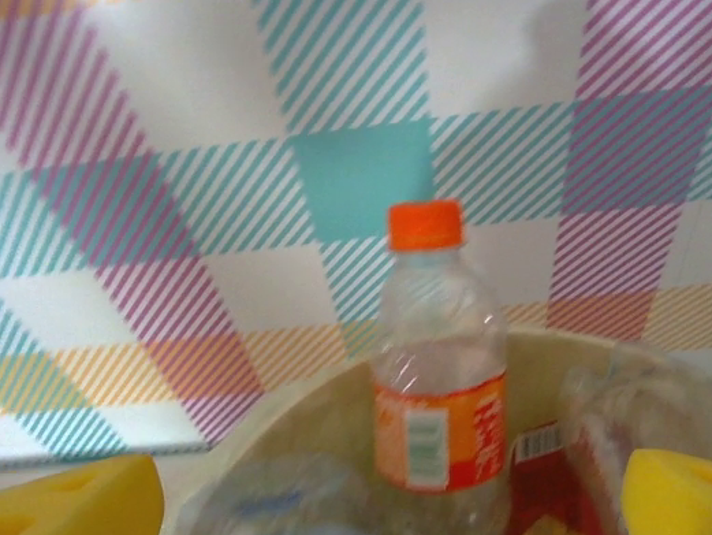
Give me the depth of the orange-capped bottle near column 436, row 386. [cm] Number only.
Answer:
20.1
Could you check which is nearer to the camera, the spot at column 495, row 225 or the spot at column 681, row 121?
Answer:
spot at column 681, row 121
Has the spot at column 413, row 99 got more than 68cm of space between it and the camera? Write 1 for yes and 0 for no.
Answer:
0
Q: distance between the orange-capped bottle near column 436, row 386 and the spot at column 368, row 84 in cm? Number only.
Answer:
18.8
Find the distance between the spot at column 294, row 231 and the camera. [cm] Number only.
Answer:
38.7
Please tell me whether the spot at column 500, row 531 or the spot at column 233, row 96 is farther from the camera.
Answer:
spot at column 233, row 96
Estimate the camera's range to the spot at column 368, row 84. [cm] Number only.
Answer:
31.1
